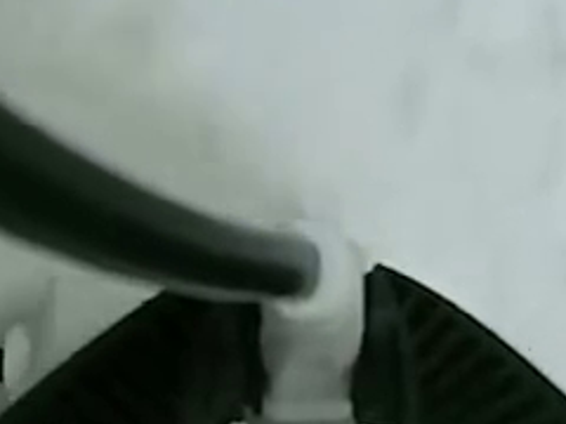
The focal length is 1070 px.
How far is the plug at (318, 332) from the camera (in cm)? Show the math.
Actual size: about 1.2 cm
Endpoints: (260, 327), (361, 337)
Size in the image = sqrt((361 - 260)^2 + (337 - 327)^2) = 101 px
Distance = focal length * actual size / size in the image = 1070 * 1.2 / 101 = 12.7 cm
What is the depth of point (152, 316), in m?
0.122
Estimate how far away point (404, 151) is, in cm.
18.8
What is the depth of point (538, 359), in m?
0.177
